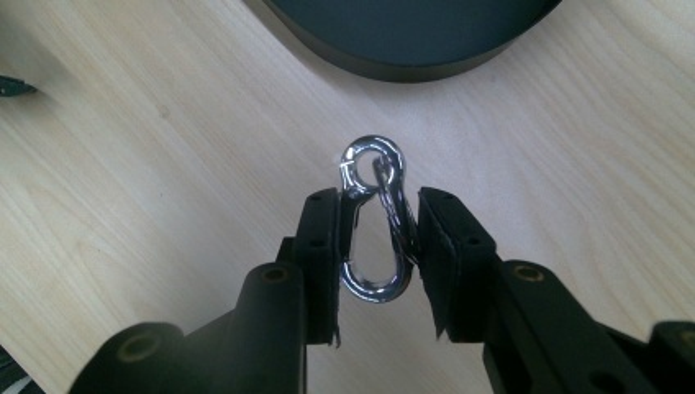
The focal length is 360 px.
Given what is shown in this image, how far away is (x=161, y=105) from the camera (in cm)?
17.9

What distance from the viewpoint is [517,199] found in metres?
0.17

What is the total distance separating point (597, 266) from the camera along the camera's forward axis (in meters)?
0.17

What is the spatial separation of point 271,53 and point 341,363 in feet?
0.53

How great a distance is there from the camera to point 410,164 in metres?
0.17

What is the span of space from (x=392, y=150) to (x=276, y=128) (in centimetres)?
9.8

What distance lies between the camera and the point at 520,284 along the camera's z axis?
0.07m

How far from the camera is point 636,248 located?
17.2cm

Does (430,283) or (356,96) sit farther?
(356,96)

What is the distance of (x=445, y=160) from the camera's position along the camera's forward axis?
0.17 m

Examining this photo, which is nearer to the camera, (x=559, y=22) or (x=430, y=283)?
(x=430, y=283)

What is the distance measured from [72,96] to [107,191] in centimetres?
5.2

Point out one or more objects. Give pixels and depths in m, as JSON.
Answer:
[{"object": "silver metal snap hook", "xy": [376, 235], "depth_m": 0.178}]

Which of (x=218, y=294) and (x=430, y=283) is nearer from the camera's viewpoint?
(x=430, y=283)

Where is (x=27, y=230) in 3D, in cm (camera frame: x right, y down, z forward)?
(-16.8, 1.8, 18.6)

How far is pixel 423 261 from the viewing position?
0.10 m

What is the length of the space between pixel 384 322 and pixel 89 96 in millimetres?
190

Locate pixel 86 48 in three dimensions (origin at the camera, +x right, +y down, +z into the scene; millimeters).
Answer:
(-133, -75, 180)
